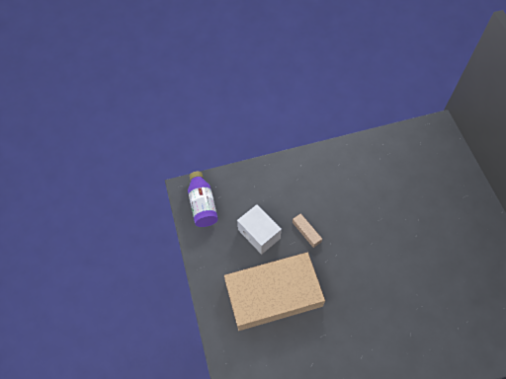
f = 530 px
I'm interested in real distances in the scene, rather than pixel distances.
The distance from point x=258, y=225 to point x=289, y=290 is 15 centimetres.
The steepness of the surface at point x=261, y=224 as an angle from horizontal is 0 deg.
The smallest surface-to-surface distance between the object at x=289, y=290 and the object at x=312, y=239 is 3 centimetres.
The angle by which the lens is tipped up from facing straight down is 28 deg.
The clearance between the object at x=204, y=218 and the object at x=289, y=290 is 14 centimetres.
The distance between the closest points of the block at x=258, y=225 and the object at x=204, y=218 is 5 centimetres.
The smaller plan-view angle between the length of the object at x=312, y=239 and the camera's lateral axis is 54 deg.
